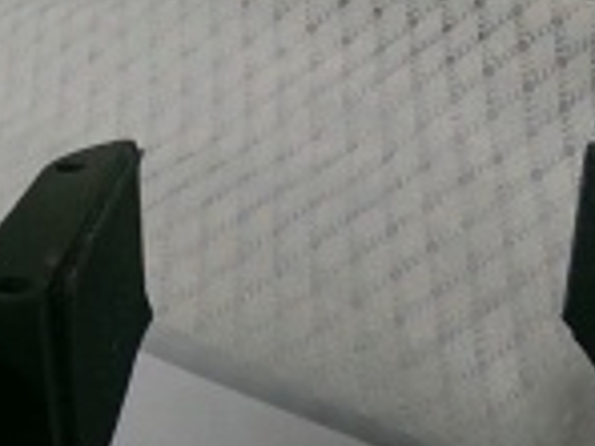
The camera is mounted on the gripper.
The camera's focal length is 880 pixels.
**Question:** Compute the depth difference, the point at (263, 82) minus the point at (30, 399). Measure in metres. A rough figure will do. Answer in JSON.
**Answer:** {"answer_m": 0.09}

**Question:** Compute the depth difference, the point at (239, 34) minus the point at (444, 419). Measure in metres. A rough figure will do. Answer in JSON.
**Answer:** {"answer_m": 0.04}

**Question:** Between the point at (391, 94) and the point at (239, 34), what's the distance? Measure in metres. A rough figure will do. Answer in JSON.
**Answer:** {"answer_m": 0.03}

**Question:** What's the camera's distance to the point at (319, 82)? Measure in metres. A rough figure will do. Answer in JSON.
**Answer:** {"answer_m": 0.16}

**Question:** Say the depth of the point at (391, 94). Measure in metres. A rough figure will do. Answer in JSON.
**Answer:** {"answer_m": 0.16}

